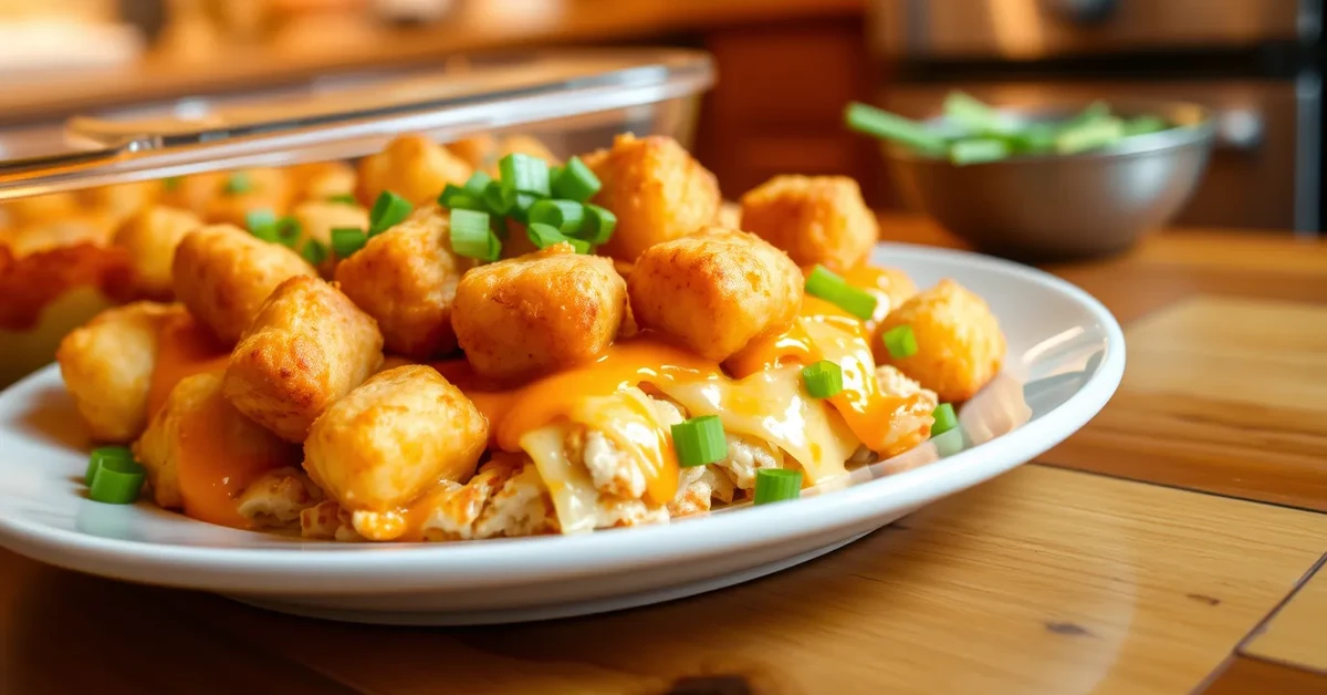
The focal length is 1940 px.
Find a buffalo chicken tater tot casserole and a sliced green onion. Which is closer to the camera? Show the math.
Buffalo chicken tater tot casserole: at (510, 342), depth ≈ 36.4 cm
Sliced green onion: at (891, 127), depth ≈ 63.8 cm
Compare the depths: 36.4 < 63.8
Closer: buffalo chicken tater tot casserole
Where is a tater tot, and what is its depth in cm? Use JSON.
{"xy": [394, 441], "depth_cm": 34.5}
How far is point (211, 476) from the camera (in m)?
0.38
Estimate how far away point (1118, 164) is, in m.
0.59
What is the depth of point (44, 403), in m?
0.45
